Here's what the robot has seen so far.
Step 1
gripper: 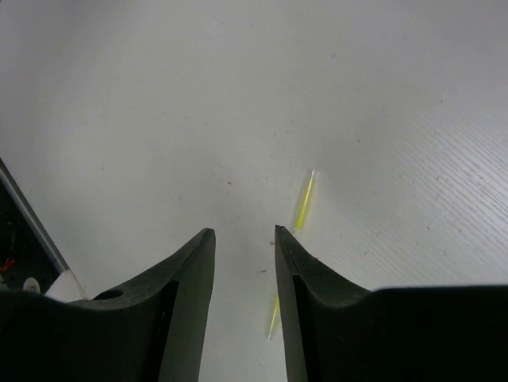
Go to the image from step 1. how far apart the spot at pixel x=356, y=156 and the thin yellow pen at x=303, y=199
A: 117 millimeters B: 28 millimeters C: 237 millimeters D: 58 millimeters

D

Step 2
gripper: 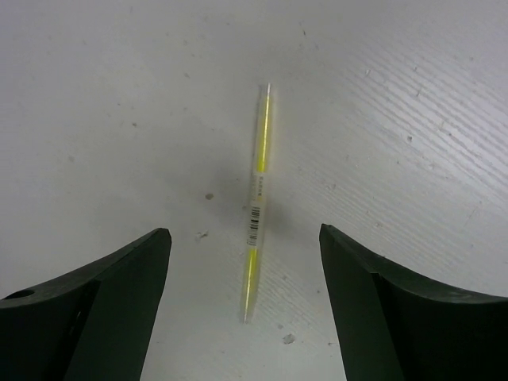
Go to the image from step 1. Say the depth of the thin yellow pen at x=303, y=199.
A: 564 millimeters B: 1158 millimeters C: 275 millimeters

C

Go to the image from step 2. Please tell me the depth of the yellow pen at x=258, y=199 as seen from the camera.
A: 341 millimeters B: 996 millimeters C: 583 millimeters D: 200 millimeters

D

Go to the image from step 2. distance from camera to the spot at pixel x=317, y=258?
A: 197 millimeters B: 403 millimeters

A

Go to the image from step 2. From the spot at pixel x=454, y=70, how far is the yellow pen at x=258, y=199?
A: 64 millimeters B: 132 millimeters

B

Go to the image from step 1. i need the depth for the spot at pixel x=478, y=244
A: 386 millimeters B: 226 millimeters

B

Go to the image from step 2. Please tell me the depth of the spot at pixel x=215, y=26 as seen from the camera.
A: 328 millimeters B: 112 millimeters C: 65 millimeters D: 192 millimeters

D

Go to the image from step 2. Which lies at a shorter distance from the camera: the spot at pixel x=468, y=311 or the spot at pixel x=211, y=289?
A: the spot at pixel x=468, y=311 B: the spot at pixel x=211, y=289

A

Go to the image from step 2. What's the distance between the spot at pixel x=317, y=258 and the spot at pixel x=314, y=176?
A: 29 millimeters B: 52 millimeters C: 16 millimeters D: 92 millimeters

B

